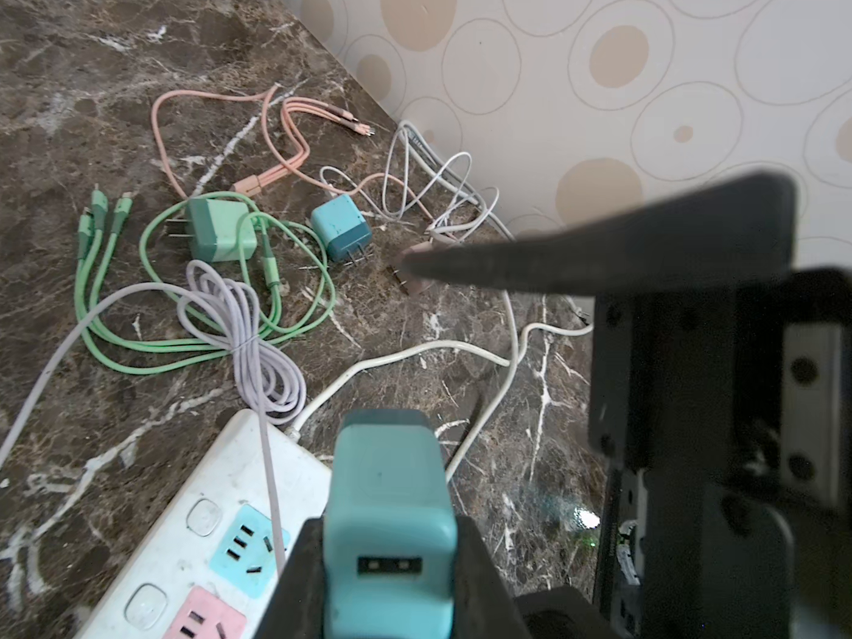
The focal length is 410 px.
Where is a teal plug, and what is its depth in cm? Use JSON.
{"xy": [389, 521], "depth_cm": 7.6}
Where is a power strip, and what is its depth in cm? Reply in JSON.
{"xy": [162, 612], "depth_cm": 19.9}
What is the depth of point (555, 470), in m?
0.425
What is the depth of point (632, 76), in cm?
46.1
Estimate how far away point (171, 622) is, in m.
0.199
